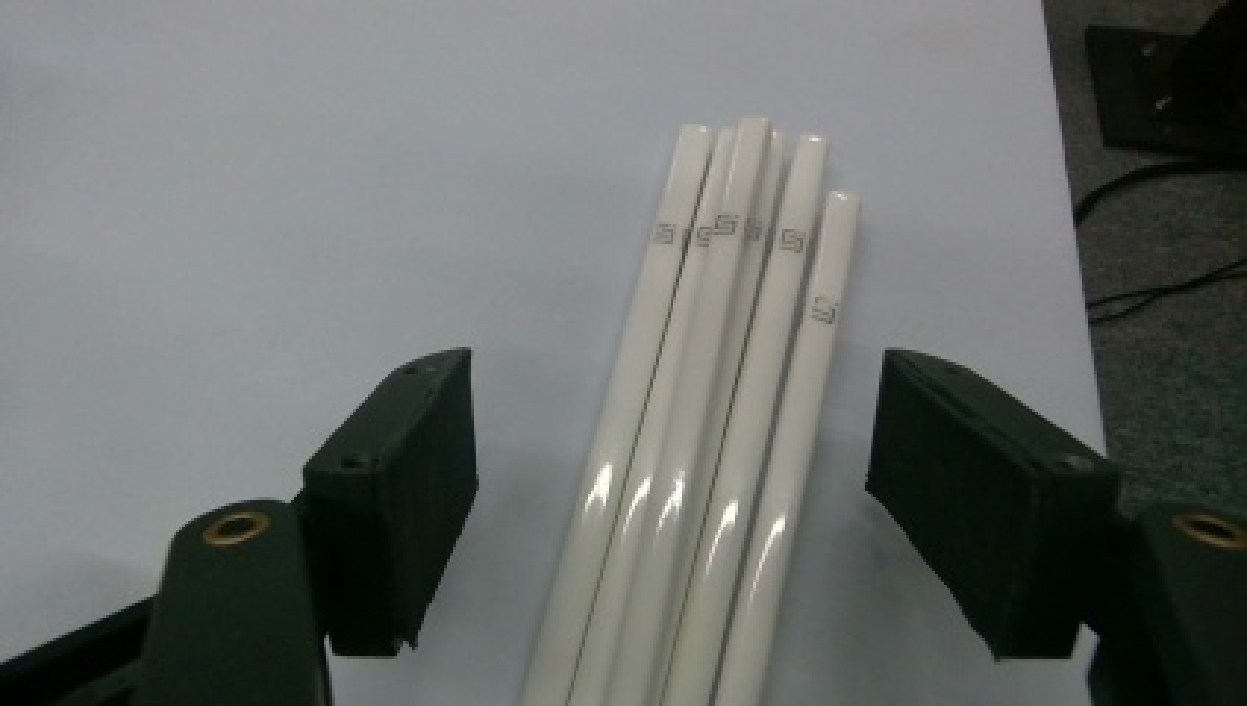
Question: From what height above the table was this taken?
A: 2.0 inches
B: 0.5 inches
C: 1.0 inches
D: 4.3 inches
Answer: D

